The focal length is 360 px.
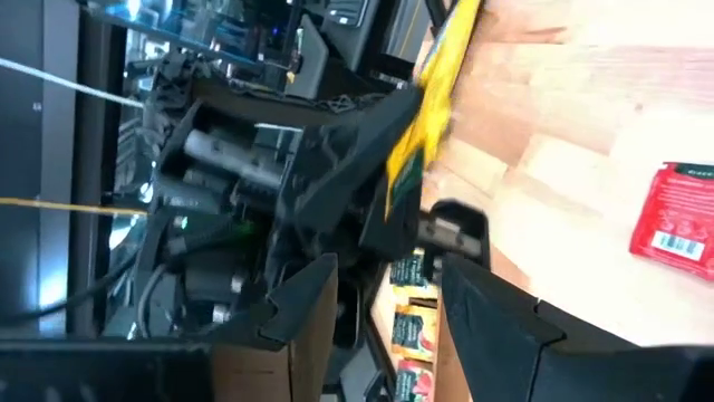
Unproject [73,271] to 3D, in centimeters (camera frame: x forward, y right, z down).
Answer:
(294.2, -237.0, 54.6)

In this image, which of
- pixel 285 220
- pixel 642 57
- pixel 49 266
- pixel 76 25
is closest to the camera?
pixel 285 220

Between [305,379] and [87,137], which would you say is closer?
[305,379]

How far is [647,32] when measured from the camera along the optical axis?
303mm

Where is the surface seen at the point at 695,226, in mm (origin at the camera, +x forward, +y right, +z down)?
(247, 231, 14)

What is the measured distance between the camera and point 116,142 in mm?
2855

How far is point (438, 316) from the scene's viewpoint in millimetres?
437

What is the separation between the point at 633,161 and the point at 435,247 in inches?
8.25

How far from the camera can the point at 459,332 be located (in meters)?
0.092

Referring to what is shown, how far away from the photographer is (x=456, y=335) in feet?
0.308

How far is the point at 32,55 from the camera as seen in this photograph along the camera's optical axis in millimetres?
2661

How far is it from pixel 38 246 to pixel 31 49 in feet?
4.919

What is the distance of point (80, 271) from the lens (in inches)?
116.28

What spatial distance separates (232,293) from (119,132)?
10.762 feet

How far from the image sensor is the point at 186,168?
188 mm

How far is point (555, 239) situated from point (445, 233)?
195 millimetres

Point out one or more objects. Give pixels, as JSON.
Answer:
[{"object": "sachet", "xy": [430, 102]}]

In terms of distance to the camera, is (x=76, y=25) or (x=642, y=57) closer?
(x=642, y=57)
